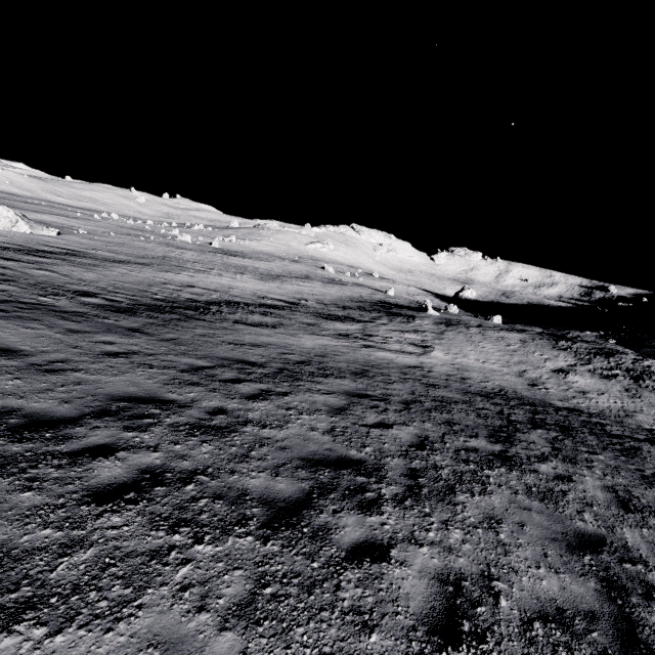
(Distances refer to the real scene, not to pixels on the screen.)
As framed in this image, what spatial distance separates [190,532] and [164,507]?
21.7 inches

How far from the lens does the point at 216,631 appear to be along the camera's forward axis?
2840 mm

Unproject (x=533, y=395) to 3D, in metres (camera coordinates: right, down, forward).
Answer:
(9.69, 3.20, 15.39)

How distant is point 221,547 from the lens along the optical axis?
12.1 feet

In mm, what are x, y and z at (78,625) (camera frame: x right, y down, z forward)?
(-2026, 2425, 2662)

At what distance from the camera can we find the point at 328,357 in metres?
13.9

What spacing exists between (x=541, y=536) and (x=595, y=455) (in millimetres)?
5670

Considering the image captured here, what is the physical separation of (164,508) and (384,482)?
11.3ft

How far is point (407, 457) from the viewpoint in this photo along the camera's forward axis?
6.75 meters

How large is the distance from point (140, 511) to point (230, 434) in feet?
7.40

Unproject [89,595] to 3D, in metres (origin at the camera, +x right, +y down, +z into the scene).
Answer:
(-2.11, 2.37, 2.90)

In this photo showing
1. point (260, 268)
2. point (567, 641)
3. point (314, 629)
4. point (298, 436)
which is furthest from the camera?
point (260, 268)

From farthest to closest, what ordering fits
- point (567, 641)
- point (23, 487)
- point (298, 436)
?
point (298, 436) > point (23, 487) > point (567, 641)

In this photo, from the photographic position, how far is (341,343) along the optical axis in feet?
57.8

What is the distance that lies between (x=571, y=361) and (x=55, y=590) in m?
26.4

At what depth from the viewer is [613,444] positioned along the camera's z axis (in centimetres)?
1051

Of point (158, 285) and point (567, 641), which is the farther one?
point (158, 285)

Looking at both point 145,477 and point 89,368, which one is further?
point 89,368

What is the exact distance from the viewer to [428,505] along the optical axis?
532 cm

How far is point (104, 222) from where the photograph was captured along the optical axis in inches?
2499

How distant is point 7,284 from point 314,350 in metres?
13.3

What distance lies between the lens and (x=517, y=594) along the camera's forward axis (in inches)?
156

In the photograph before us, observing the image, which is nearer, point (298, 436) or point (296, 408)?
point (298, 436)
